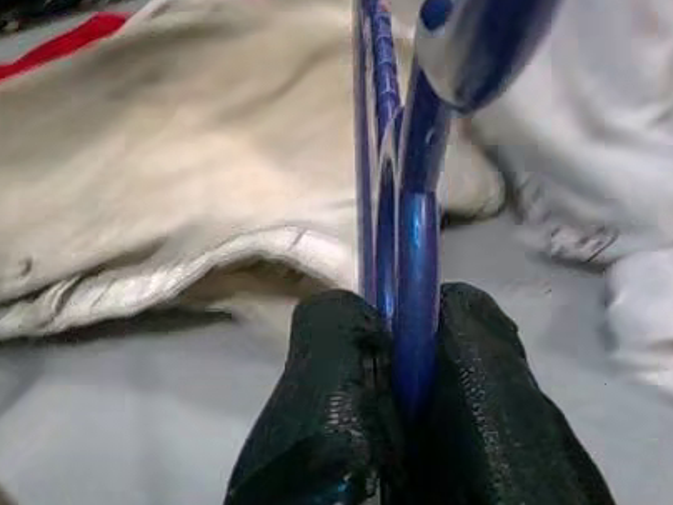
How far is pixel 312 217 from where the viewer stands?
0.28 metres

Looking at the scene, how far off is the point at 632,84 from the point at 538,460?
29.3 centimetres

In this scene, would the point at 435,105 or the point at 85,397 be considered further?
the point at 85,397

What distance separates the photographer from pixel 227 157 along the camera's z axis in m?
0.34

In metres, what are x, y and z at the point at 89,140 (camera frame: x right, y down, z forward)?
(-0.127, -0.057, 0.348)

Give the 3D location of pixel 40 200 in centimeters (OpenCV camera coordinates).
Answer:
(-13.8, -2.4, 31.6)

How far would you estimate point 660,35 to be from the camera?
31.1 cm

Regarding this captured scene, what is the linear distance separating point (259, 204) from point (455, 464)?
250 millimetres

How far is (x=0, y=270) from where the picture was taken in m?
0.29

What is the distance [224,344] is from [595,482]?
8.95 inches

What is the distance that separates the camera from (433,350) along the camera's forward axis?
0.07 metres

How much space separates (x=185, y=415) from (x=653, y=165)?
0.714 feet

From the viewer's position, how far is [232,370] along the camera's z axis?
0.27 metres

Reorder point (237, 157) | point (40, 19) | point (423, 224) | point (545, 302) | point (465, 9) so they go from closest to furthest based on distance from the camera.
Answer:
point (465, 9)
point (423, 224)
point (545, 302)
point (237, 157)
point (40, 19)

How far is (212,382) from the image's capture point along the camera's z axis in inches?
10.35

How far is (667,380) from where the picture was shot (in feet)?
0.82

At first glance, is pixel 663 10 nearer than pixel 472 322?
No
